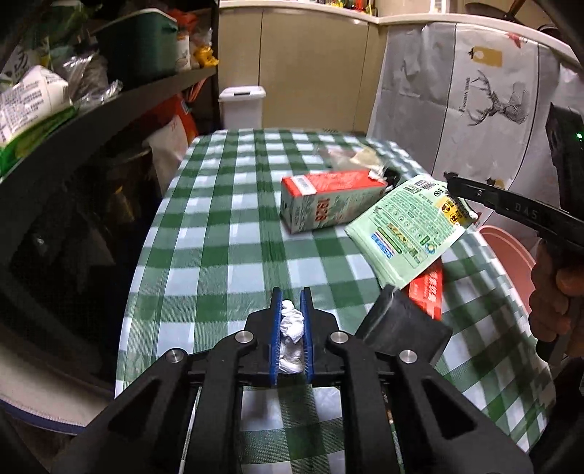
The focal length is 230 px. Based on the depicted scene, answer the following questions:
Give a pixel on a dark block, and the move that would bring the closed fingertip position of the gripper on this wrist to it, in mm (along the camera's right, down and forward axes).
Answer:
(402, 325), offset (78, 27, 6)

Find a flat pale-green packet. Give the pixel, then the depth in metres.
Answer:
[405, 230], 0.203 metres

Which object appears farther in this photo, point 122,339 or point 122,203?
point 122,203

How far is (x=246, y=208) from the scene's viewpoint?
265mm

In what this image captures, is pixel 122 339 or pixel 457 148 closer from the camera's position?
pixel 122 339

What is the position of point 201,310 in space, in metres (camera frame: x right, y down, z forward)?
(-0.075, 0.060, 0.168)

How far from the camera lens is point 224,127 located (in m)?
0.836

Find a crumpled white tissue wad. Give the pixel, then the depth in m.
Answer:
(292,339), 0.094 m

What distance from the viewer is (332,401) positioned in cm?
12.4

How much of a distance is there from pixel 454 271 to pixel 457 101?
0.621 m

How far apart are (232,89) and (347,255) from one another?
0.954 m

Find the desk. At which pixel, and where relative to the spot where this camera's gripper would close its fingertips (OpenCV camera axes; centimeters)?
[219, 226], offset (-8.0, -4.7, 10.8)

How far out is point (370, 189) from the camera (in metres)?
0.238

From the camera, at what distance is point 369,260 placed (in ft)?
0.713

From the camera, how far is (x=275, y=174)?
12.79 inches

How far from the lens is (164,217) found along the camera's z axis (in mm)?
242

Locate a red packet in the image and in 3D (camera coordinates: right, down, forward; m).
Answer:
[427, 292], at (0.117, 0.047, 0.165)

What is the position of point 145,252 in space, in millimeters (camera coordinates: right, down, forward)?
(-156, 16, 201)

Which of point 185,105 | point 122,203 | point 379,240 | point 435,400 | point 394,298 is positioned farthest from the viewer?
point 185,105

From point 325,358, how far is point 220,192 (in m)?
0.263

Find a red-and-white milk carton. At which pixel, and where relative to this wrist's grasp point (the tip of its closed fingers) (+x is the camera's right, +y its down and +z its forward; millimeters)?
(329, 201), offset (38, -72, 96)

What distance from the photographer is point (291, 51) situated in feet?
2.676

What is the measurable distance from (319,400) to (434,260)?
0.150 metres
